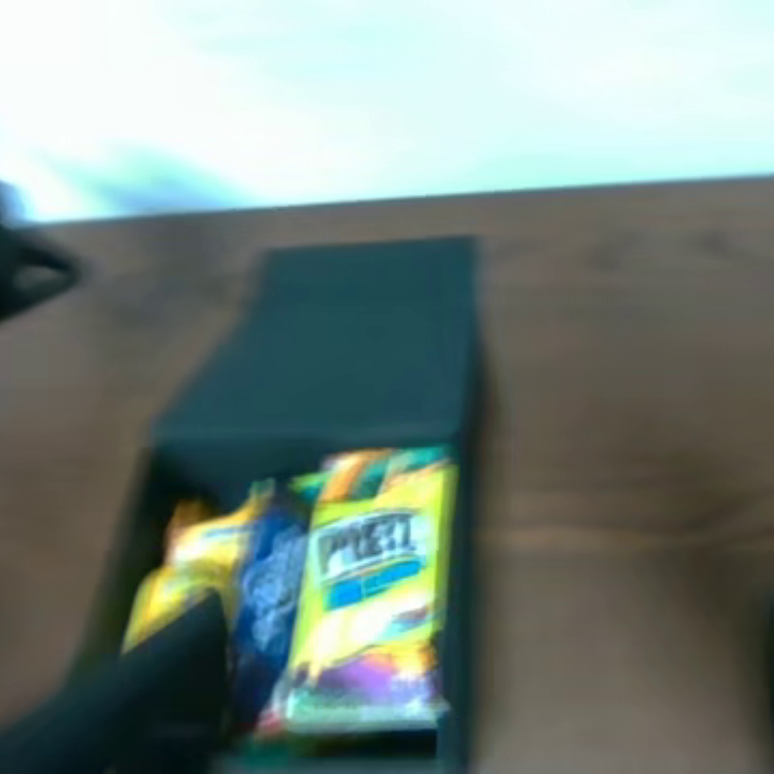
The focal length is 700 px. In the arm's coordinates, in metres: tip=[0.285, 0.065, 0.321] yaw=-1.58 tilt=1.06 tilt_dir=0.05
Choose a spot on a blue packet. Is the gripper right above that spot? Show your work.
Blue packet: pixel (271, 568)
Spot straight below the gripper: below the picture
Gap right in the picture ~ -0.154 m
Gap up in the picture ~ 0.120 m
Picture right, in the arm's axes = (cos(yaw), sin(yaw)) = (cos(-1.58), sin(-1.58)) = (-0.009, -1.000)
Picture up, in the arm's axes = (-sin(yaw), cos(yaw)) = (1.000, -0.009)
Move = gap right * picture right + gap up * picture up = -0.154 * (-0.009, -1.000) + 0.120 * (1.000, -0.009) = (0.121, 0.153) m
Goal = tip + move = (0.285, 0.065) + (0.121, 0.153) = (0.406, 0.218) m
Length of the move = sqrt(0.121**2 + 0.153**2) = 0.195 m
Lined up (within 0.02 m)? 0.195 >= 0.02, so no
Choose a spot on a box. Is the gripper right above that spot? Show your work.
Box: pixel (345, 368)
Spot straight below the gripper: below the picture
Gap right in the picture ~ -0.131 m
Gap up in the picture ~ 0.264 m
Picture right, in the arm's axes = (cos(yaw), sin(yaw)) = (cos(-1.58), sin(-1.58)) = (-0.009, -1.000)
Picture up, in the arm's axes = (-sin(yaw), cos(yaw)) = (1.000, -0.009)
Move = gap right * picture right + gap up * picture up = -0.131 * (-0.009, -1.000) + 0.264 * (1.000, -0.009) = (0.265, 0.129) m
Goal = tip + move = (0.285, 0.065) + (0.265, 0.129) = (0.550, 0.194) m
Length of the move = sqrt(0.265**2 + 0.129**2) = 0.295 m
Lined up (within 0.02 m)? 0.295 >= 0.02, so no
